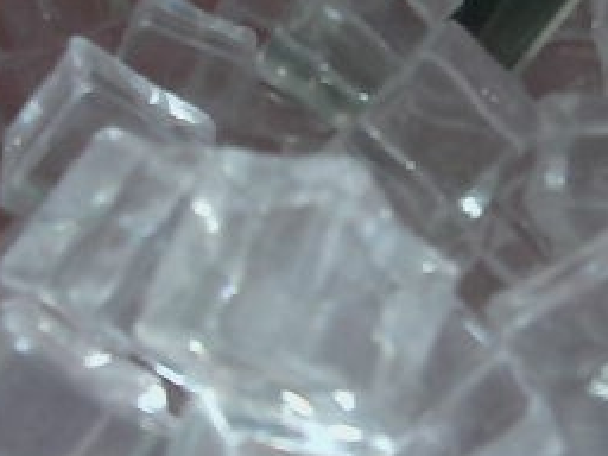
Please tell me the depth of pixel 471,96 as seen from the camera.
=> Maybe 159 millimeters.
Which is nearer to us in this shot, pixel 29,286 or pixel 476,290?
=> I'd say pixel 29,286.
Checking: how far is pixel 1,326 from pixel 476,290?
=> Somewhere around 78 millimeters.
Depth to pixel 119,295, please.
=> It's roughly 107 millimeters from the lens.
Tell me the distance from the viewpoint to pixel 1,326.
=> Depth: 98 millimeters.
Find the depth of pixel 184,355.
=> Estimated at 104 millimeters.
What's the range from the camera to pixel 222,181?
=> Depth: 117 millimeters.
